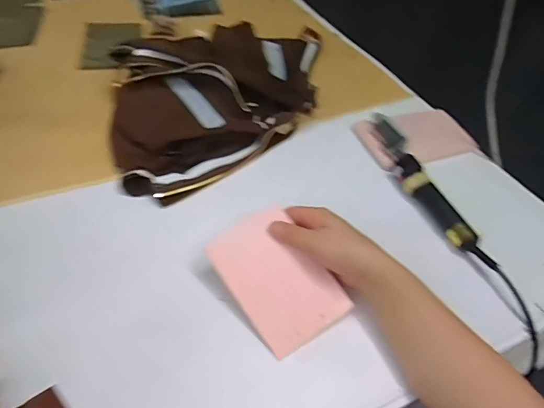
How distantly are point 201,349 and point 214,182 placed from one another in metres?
0.229

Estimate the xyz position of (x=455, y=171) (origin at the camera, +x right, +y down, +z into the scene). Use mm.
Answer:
(260, -46, 588)

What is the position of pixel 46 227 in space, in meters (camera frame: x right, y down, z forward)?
(-0.271, 0.029, 0.500)

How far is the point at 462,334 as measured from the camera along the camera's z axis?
408mm

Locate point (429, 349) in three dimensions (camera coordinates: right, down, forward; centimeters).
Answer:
(15.5, 14.3, 40.7)

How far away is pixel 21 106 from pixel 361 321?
2.337 ft

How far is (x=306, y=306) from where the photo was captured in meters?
0.459

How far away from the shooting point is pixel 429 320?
414mm

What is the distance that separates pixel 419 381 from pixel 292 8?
2.904ft

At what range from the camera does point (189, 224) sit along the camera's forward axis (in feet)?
1.793

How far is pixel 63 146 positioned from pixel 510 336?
2.652ft

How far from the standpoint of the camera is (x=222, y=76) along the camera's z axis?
2.126 ft

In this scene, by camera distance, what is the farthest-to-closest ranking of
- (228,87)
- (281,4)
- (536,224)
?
(281,4)
(228,87)
(536,224)

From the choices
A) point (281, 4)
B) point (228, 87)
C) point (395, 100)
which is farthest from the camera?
point (281, 4)

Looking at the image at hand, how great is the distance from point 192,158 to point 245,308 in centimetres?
24.9

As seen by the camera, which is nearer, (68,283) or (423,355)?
(423,355)

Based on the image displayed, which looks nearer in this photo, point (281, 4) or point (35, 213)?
point (35, 213)

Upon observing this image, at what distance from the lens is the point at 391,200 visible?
0.600 meters

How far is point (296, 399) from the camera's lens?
0.457 m

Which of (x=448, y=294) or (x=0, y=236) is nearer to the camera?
(x=0, y=236)

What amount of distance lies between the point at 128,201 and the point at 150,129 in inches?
4.95

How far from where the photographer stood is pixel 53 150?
0.802 metres

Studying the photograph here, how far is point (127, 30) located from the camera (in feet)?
2.906
